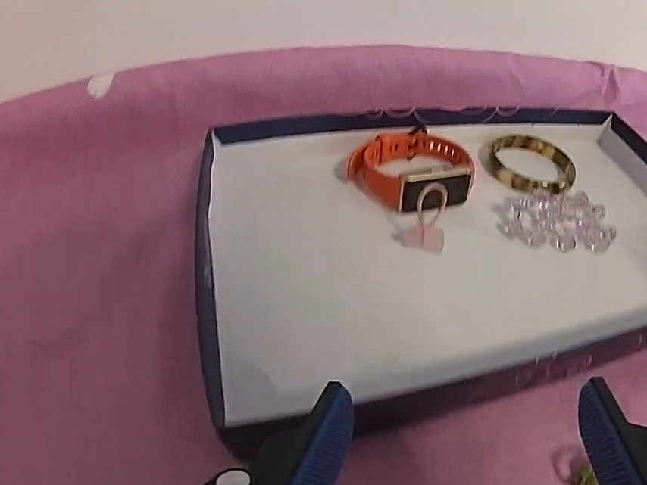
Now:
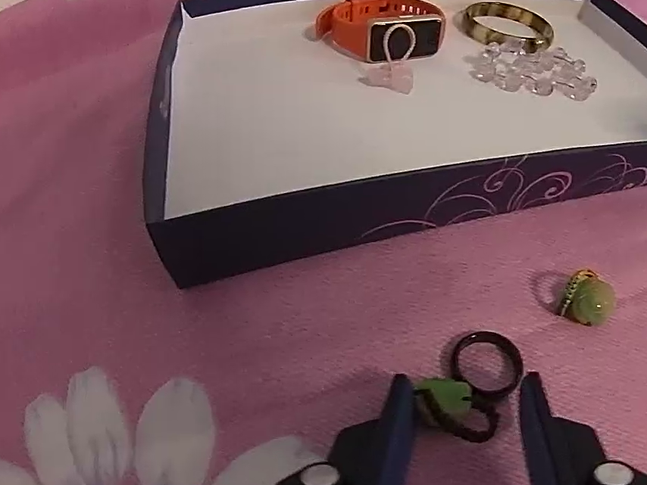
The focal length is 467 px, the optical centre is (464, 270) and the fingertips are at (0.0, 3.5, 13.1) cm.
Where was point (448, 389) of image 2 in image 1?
out of view
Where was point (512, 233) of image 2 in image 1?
[538, 409]
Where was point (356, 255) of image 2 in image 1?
[404, 435]
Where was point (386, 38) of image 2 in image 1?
[420, 199]
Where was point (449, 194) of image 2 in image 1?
[485, 389]
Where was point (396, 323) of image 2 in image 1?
out of view
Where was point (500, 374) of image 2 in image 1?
out of view
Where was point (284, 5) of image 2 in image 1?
[316, 137]
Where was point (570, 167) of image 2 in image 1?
[591, 351]
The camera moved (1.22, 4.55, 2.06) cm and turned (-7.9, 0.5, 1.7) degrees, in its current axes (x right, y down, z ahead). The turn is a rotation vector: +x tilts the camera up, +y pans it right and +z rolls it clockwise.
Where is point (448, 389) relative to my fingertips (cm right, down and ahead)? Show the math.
Same point in image 1: out of view, so can't triangulate
Depth ~ 12.5 cm
Right of the camera = (x - centre x) * depth / focal length = (448 - 464) * 12.5 / 467 = -0.4 cm
Down from the camera = (y - centre y) * depth / focal length = (389 - 270) * 12.5 / 467 = 3.2 cm
From the fingertips = (right, down, depth) - fingertips = (-0.4, 3.2, 12.5) - (0.0, 3.5, 13.1) = (-0.4, -0.3, -0.6) cm
Between the fingers? yes
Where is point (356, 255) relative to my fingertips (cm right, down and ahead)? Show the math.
Same point in image 1: (404, 435)
Lens distortion: too large to triangulate
Depth ~ 15.4 cm
Right of the camera = (x - centre x) * depth / focal length = (356 - 464) * 15.4 / 467 = -3.6 cm
Down from the camera = (y - centre y) * depth / focal length = (255 - 270) * 15.4 / 467 = -0.5 cm
From the fingertips = (right, down, depth) - fingertips = (-3.6, -0.5, 15.4) - (0.0, 3.5, 13.1) = (-3.6, -4.0, 2.3) cm
Between the fingers? no
